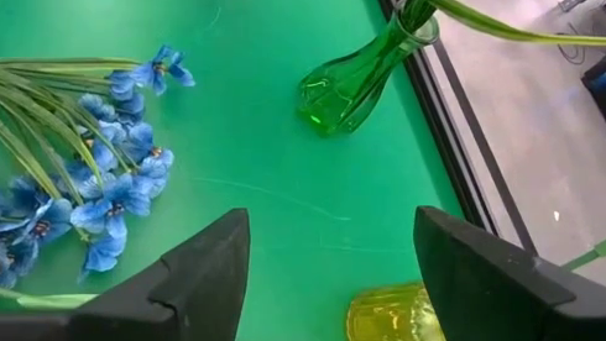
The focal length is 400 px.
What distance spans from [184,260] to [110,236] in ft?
0.611

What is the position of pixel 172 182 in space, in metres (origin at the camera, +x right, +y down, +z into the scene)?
(-0.096, 0.008, 0.289)

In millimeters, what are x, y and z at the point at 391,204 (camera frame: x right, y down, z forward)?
(81, 31, 373)

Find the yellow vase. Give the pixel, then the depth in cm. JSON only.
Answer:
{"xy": [398, 332], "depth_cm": 25.8}

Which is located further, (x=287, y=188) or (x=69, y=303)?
(x=287, y=188)

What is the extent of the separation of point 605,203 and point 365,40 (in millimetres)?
2231

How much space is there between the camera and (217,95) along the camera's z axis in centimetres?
32.7

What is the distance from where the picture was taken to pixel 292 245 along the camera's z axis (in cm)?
31.6

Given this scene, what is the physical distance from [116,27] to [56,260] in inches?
7.14

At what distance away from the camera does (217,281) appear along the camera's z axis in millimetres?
74

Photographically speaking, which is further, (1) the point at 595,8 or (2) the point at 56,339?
(1) the point at 595,8

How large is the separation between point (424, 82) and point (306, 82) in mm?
145

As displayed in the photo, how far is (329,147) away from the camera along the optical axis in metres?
0.361

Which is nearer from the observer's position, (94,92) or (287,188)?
(94,92)

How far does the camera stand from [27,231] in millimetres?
212

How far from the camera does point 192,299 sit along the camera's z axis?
6.3 centimetres

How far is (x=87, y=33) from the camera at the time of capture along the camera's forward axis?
11.62 inches

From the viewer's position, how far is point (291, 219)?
0.323 m
